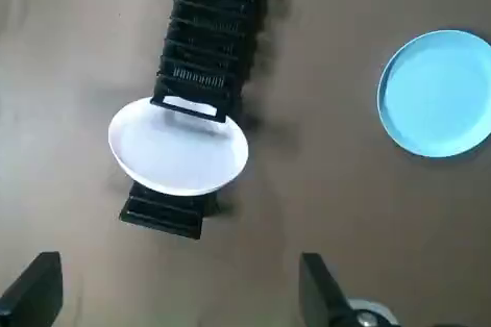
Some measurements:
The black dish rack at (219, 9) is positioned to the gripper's right.
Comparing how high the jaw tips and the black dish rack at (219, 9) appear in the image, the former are lower.
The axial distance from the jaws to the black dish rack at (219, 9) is 42 cm.
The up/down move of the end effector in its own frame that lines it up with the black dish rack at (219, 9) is 15 cm up.
